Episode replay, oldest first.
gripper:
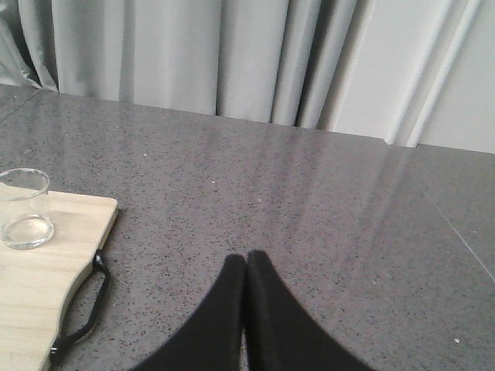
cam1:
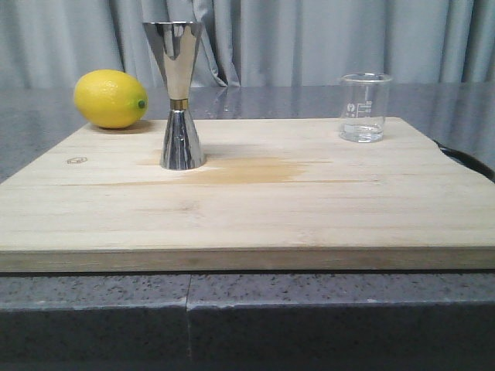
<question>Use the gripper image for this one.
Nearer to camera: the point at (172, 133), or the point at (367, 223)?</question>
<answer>the point at (367, 223)</answer>
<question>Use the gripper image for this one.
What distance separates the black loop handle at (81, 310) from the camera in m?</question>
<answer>0.328 metres</answer>
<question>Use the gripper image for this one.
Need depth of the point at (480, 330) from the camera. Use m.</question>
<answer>0.388 metres</answer>
